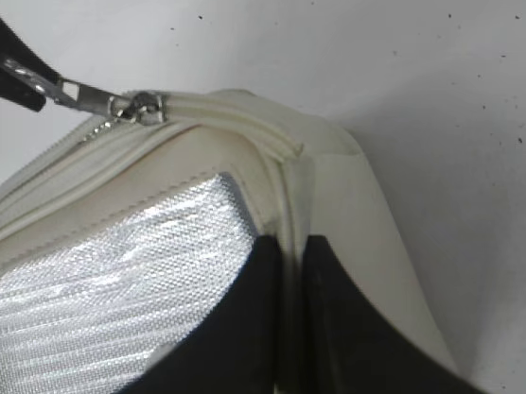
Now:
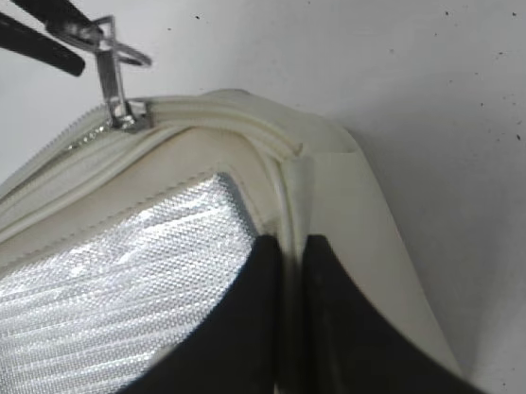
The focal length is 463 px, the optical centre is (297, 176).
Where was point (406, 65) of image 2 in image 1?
[408, 67]
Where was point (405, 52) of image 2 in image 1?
[407, 54]
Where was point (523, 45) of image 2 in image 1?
out of view
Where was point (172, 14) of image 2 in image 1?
[174, 14]
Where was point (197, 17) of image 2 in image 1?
[200, 17]
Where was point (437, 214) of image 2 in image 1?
[438, 216]
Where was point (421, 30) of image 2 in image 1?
[423, 32]
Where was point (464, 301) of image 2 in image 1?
[464, 304]
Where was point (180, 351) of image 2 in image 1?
on the gripper
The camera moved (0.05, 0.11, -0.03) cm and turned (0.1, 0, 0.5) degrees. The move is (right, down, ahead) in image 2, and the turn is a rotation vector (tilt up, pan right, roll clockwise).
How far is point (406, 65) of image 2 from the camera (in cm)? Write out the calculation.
Match in image 1: (408, 67)
Lens distortion: small
With the camera's turn undone = (408, 67) rotated by (-0.1, 0, -0.5) degrees = (407, 67)
Shift in y = 67 - 65 = 2 px, too small to triangulate
Depth ~ 24.3 cm
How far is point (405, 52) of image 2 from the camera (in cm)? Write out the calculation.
Match in image 1: (407, 54)
Lens distortion: small
With the camera's turn undone = (407, 54) rotated by (-0.1, 0, -0.5) degrees = (406, 54)
Shift in y = 54 - 52 = 2 px, too small to triangulate
Depth ~ 24.3 cm
